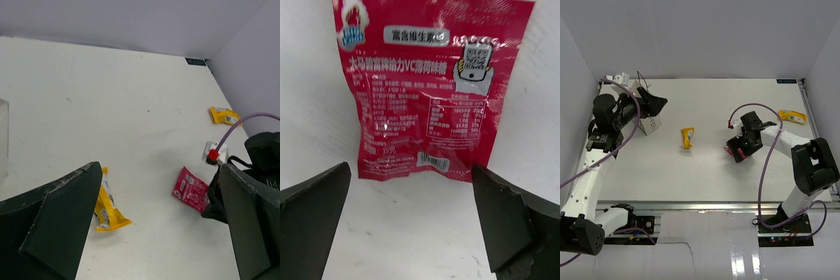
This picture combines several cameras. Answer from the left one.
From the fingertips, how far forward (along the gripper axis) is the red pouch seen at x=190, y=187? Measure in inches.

approximately 7.5 inches

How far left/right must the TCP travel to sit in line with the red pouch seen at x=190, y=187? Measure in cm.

right by 6.2 centimeters

